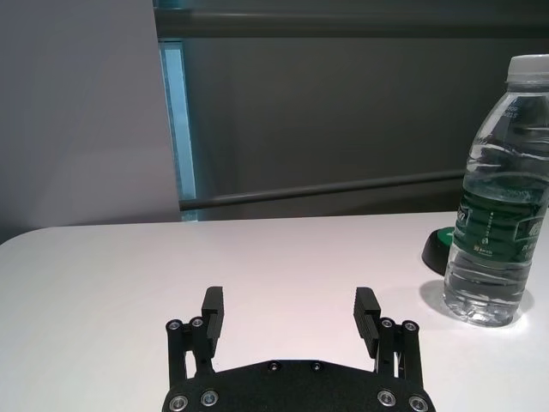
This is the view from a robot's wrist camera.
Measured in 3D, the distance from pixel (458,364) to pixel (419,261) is 15.5cm.
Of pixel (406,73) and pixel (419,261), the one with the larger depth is pixel (406,73).
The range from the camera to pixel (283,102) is 82.2cm.
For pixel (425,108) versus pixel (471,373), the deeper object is pixel (425,108).
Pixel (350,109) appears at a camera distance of 85.5cm.
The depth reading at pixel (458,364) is 26.0cm.
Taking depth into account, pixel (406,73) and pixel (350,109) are 16.7cm apart.
